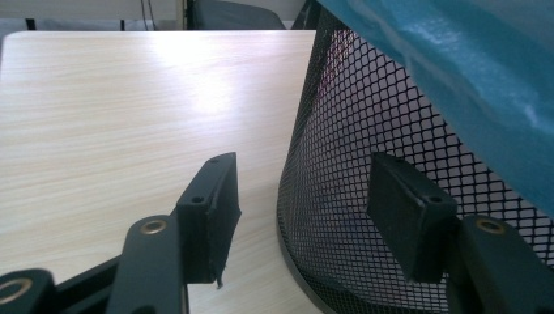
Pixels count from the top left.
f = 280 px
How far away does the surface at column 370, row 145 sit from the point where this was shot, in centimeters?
12.5 centimeters

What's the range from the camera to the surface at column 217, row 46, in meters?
0.444 meters

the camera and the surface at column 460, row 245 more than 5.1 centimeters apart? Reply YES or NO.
YES

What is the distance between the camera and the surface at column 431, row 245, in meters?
0.074 meters

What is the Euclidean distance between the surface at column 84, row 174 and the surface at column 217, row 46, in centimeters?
28.7 centimeters

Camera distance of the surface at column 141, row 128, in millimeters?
287 millimeters

